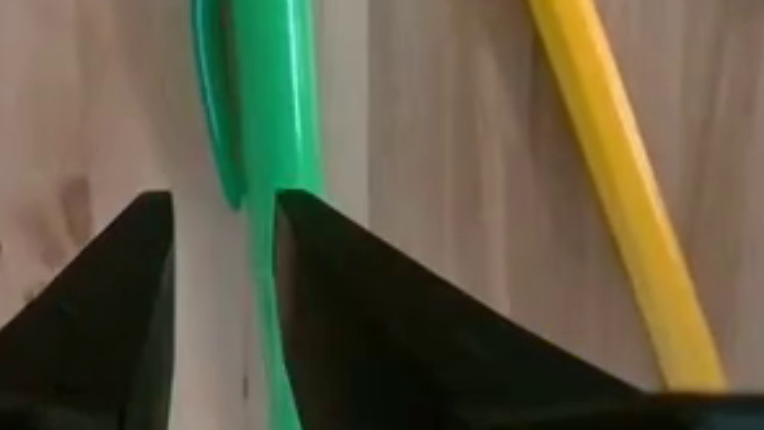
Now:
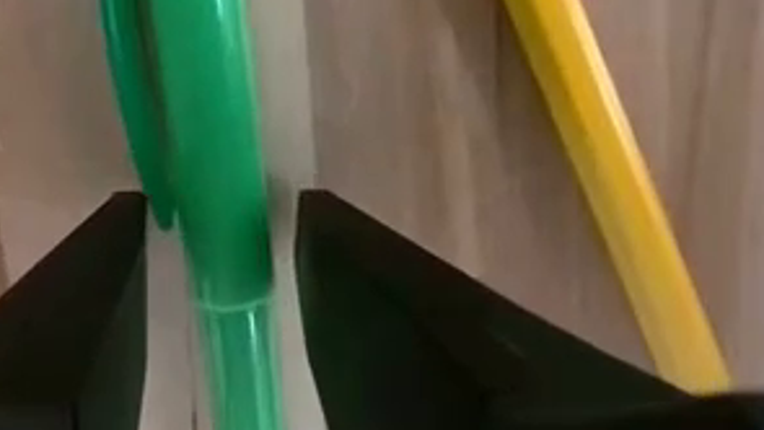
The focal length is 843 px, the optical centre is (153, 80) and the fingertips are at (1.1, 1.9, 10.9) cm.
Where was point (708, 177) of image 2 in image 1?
[713, 195]
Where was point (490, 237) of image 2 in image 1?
[517, 235]
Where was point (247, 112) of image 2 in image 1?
[308, 114]
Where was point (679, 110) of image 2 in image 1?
[690, 135]
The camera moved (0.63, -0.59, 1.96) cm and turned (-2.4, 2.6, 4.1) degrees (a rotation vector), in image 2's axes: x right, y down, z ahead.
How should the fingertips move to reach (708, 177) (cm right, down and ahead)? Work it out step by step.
Match in image 1: (713, 195)
Lens distortion: small
Corrected for the turn = (713, 195) rotated by (2.4, -2.6, -4.1) degrees = (663, 119)
Disparity in y = 119 - 177 = -58 px
Pixels from centre = 119 - 80 = 39 px
Depth = (focal length × move down - pixels from centre × move ahead) / disparity = (843 × (-0.59) - 39 × 1.96) / (-58) = (-497.37 - 76.44) / (-58) = -573.81 / (-58) = 9.9 cm
Right of the camera = (x - centre x) × depth / focal length = (708 - 153) × 9.9 / 843 = 6.5 cm
Down from the camera = (y - centre y) × depth / focal length = (177 - 80) × 9.9 / 843 = 1.1 cm
Offset = (right, down, depth) - fingertips = (6.5, 1.1, 9.9) - (1.1, 1.9, 10.9) = (5.4, -0.8, -1.0) cm
Would the fingertips close on that exact spot? no
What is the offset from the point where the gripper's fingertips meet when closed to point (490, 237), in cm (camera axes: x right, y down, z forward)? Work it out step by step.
Match in image 1: (517, 235)
Lens distortion: small
Corrected for the turn = (517, 235) rotated by (2.4, -2.6, -4.1) degrees = (479, 172)
Disparity in y = 172 - 237 = -65 px
Pixels from centre = 172 - 80 = 92 px
Depth = (focal length × move down - pixels from centre × move ahead) / disparity = (843 × (-0.59) - 92 × 1.96) / (-65) = (-497.37 - 180.32) / (-65) = -677.69 / (-65) = 10.4 cm
Right of the camera = (x - centre x) × depth / focal length = (490 - 153) × 10.4 / 843 = 4.2 cm
Down from the camera = (y - centre y) × depth / focal length = (237 - 80) × 10.4 / 843 = 1.9 cm
Offset = (right, down, depth) - fingertips = (4.2, 1.9, 10.4) - (1.1, 1.9, 10.9) = (3.1, 0.0, -0.5) cm
Would the fingertips close on that exact spot? maybe
